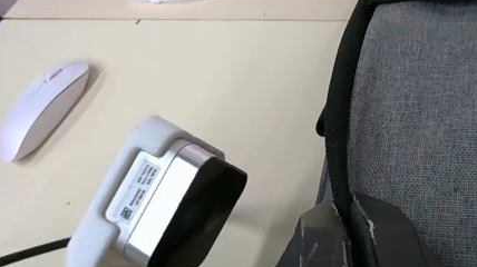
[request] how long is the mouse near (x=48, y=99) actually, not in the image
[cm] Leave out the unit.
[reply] 10.9
